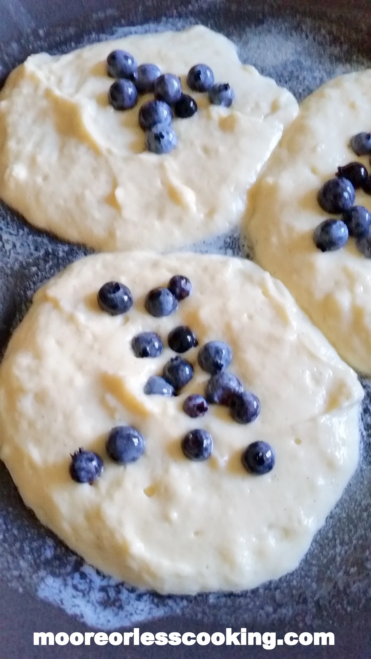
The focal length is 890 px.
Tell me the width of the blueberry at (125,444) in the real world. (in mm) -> Somewhere near 13 mm.
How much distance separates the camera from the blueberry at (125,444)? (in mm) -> I'd say 297 mm.
